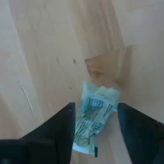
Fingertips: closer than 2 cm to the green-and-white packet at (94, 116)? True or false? true
